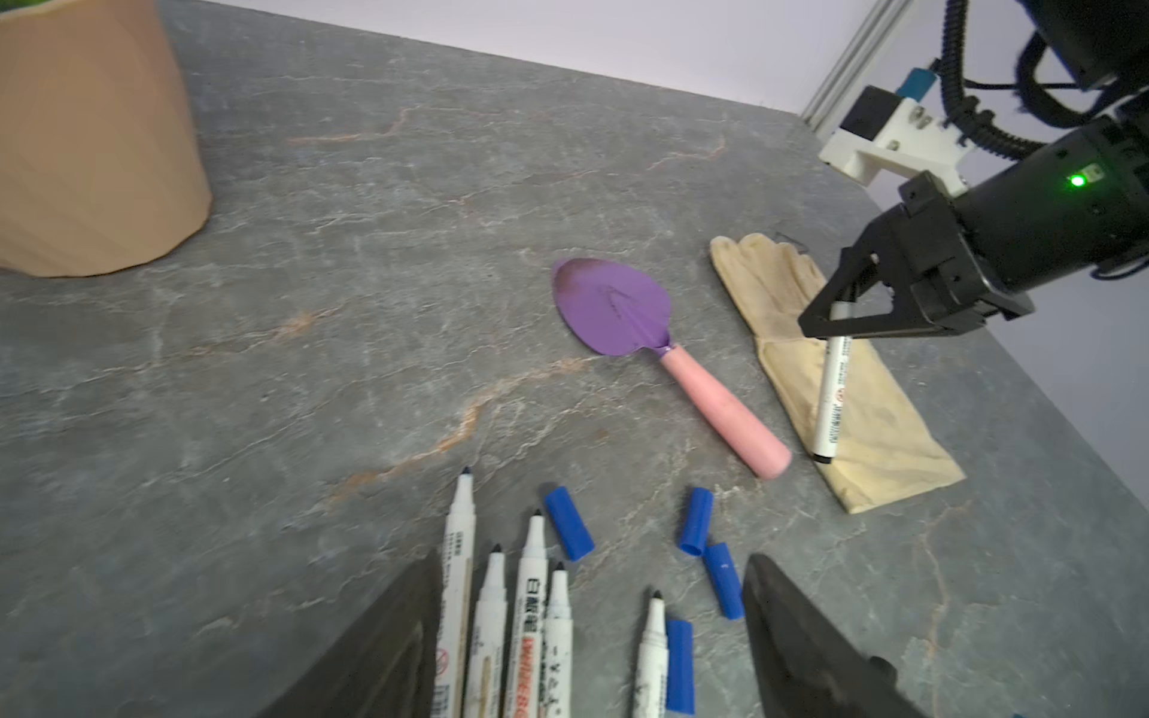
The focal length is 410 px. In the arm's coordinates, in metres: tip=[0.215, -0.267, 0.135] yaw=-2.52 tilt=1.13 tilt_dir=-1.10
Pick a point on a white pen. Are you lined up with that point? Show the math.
White pen: at (485, 671)
Going straight down, the gripper lands at: (503, 631)
Offset right in the image ≈ -0.007 m
Offset up in the image ≈ -0.013 m
Image right, in the arm's axes = (cos(yaw), sin(yaw)) = (cos(-2.52), sin(-2.52)) = (-0.813, -0.582)
Image up, in the arm's axes = (-sin(yaw), cos(yaw)) = (0.582, -0.813)
Move = offset right × image right + offset up × image up = -0.007 × (-0.813, -0.582) + (-0.013) × (0.582, -0.813) = (-0.002, 0.015) m
Target = tip + move = (0.215, -0.267) + (-0.002, 0.015) = (0.213, -0.252) m
Length of the move = √((-0.002)² + 0.015²) = 0.015 m
Lined up (within 0.02 m)? 0.015 < 0.02, so yes
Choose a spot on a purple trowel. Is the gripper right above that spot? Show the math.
Purple trowel: at (612, 305)
Going straight down, the gripper lands at: (503, 631)
Offset right in the image ≈ 0.055 m
Offset up in the image ≈ 0.180 m
Image right, in the arm's axes = (cos(yaw), sin(yaw)) = (cos(-2.52), sin(-2.52)) = (-0.813, -0.582)
Image up, in the arm's axes = (-sin(yaw), cos(yaw)) = (0.582, -0.813)
Move = offset right × image right + offset up × image up = 0.055 × (-0.813, -0.582) + 0.180 × (0.582, -0.813) = (0.060, -0.178) m
Target = tip + move = (0.215, -0.267) + (0.060, -0.178) = (0.275, -0.445) m
Length of the move = √(0.060² + (-0.178)²) = 0.188 m
Lined up (within 0.02 m)? 0.188 ≥ 0.02, so no
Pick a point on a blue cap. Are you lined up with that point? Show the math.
Blue cap: at (564, 514)
Going straight down, the gripper lands at: (503, 631)
Offset right in the image ≈ 0.028 m
Offset up in the image ≈ 0.049 m
Image right, in the arm's axes = (cos(yaw), sin(yaw)) = (cos(-2.52), sin(-2.52)) = (-0.813, -0.582)
Image up, in the arm's axes = (-sin(yaw), cos(yaw)) = (0.582, -0.813)
Move = offset right × image right + offset up × image up = 0.028 × (-0.813, -0.582) + 0.049 × (0.582, -0.813) = (0.006, -0.056) m
Target = tip + move = (0.215, -0.267) + (0.006, -0.056) = (0.221, -0.323) m
Length of the move = √(0.006² + (-0.056)²) = 0.056 m
Lined up (within 0.02 m)? 0.056 ≥ 0.02, so no
